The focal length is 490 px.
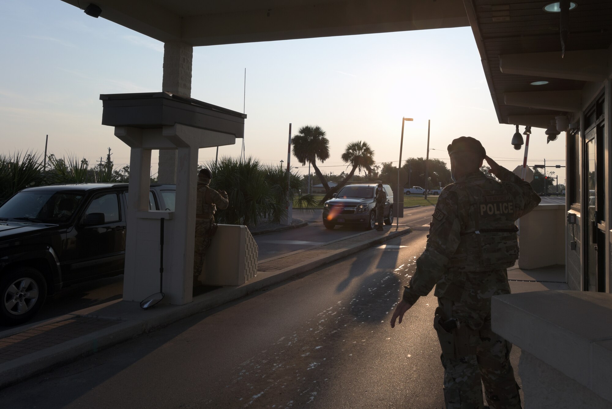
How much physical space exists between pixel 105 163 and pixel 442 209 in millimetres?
13723

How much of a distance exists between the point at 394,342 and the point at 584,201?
3.61 meters

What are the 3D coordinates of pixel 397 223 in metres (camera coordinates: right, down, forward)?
(4.17, 0.87, 22.33)

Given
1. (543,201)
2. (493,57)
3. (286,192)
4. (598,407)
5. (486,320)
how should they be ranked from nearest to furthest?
(598,407)
(486,320)
(493,57)
(286,192)
(543,201)

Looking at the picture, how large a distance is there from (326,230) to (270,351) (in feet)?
49.6

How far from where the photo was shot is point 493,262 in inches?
125

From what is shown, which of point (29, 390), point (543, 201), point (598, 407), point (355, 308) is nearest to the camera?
point (598, 407)

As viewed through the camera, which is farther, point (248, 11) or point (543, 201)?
point (543, 201)

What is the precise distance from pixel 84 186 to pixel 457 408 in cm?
688

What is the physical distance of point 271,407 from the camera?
3.81m

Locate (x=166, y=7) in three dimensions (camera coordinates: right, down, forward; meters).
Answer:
(-3.84, -5.40, 13.40)

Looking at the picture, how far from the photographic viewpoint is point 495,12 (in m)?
4.30

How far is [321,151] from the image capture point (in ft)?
146

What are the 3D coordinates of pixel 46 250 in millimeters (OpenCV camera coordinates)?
(-3487, 616, 6543)

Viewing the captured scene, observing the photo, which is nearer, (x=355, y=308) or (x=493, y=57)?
(x=493, y=57)

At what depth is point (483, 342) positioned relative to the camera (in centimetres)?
314

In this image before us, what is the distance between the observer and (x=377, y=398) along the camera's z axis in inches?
156

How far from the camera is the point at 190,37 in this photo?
562 inches

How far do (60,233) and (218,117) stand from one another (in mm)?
2757

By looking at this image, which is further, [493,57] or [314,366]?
[493,57]

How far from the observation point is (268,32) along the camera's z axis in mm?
13227

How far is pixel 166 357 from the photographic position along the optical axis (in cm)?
502

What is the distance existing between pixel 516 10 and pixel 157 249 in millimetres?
5107
